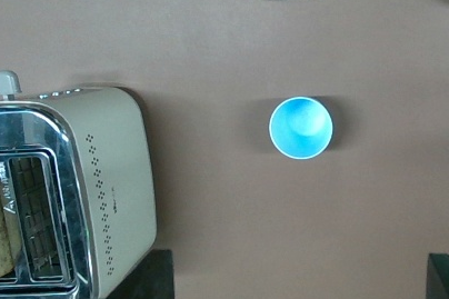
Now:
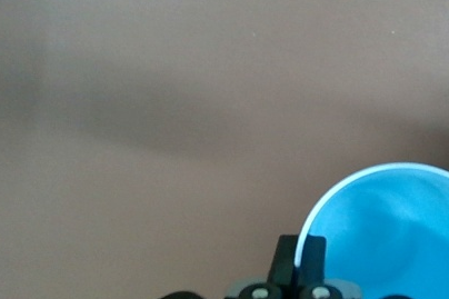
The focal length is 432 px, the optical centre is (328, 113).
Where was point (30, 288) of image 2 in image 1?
[359, 278]
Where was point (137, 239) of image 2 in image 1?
[428, 225]
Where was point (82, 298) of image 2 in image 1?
[397, 279]
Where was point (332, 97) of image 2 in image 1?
out of view
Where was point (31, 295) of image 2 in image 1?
[361, 283]
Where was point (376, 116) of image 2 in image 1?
out of view
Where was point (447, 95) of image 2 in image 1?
out of view
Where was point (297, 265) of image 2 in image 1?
on the gripper
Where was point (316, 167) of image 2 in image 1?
out of view
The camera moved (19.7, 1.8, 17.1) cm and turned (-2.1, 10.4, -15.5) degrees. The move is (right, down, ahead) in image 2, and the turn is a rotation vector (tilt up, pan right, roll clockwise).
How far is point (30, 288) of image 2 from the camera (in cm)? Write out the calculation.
In image 1: (359, 278)
Lens distortion: small
Corrected for the turn = (359, 278) rotated by (2.1, -10.4, 15.5) degrees = (238, 254)
Parallax in x = 238 - 30 = 208 px
Pixels from centre = 238 - 328 = -90 px
Depth = (focal length * move right - pixels from centre * move ahead) / parallax = (432 * 19.7 - (-90) * 17.1) / 208 = (8510.4 - (-1539)) / 208 = 10049.4 / 208 = 48.3 cm
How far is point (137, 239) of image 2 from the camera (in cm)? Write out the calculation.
In image 1: (428, 225)
Lens distortion: small
Corrected for the turn = (428, 225) rotated by (2.1, -10.4, 15.5) degrees = (318, 218)
Parallax in x = 318 - 137 = 181 px
Pixels from centre = 318 - 328 = -10 px
Depth = (focal length * move right - pixels from centre * move ahead) / parallax = (432 * 19.7 - (-10) * 17.1) / 181 = (8510.4 - (-171)) / 181 = 8681.4 / 181 = 48.0 cm
